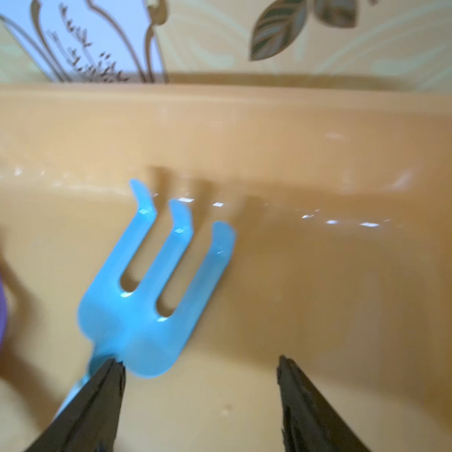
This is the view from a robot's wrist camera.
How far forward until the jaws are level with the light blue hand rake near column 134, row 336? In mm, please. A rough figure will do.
~41 millimetres.
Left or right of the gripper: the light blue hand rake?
Left.
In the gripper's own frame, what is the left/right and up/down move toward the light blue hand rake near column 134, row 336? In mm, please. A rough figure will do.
33 millimetres to the left / 28 millimetres down.
